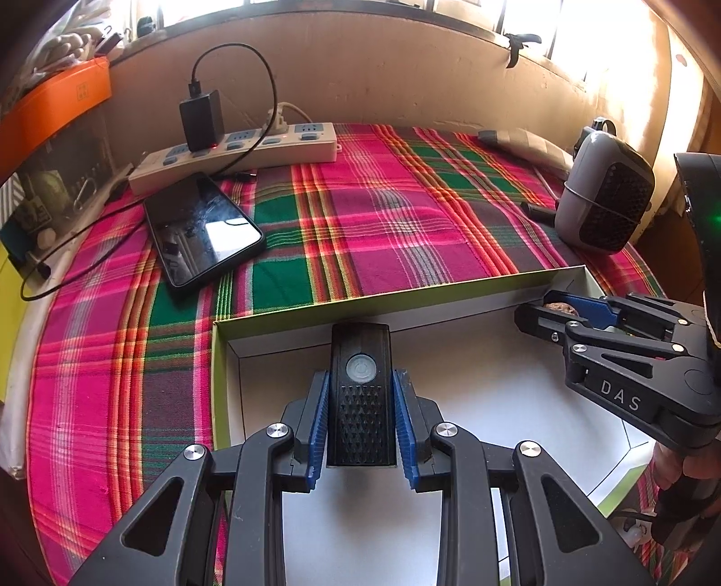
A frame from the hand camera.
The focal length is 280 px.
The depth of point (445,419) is 12.5cm.
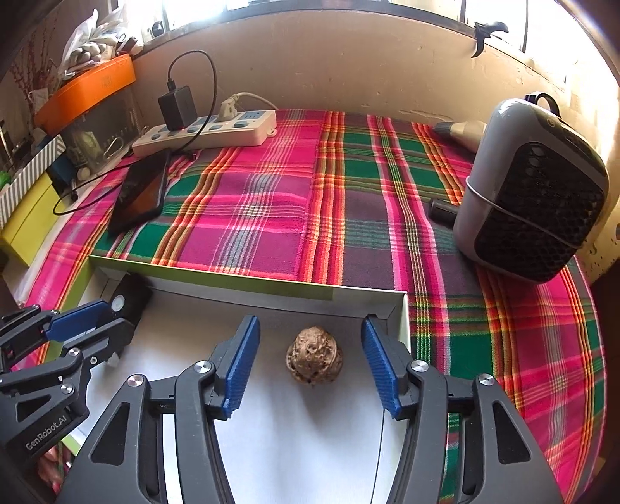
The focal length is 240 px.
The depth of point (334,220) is 19.2cm.
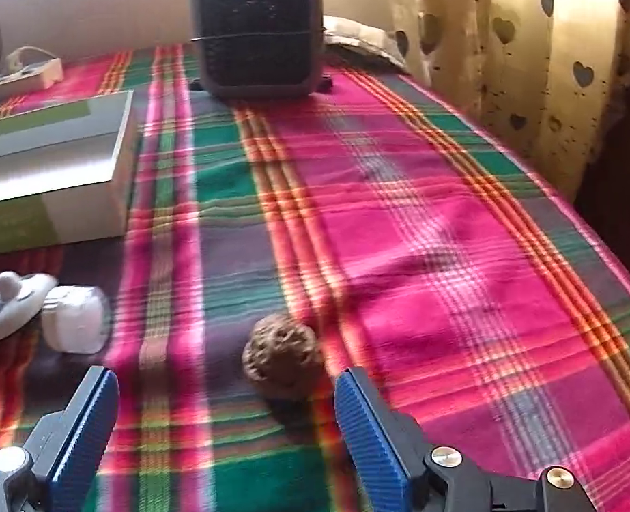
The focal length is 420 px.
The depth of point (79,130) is 29.1cm.
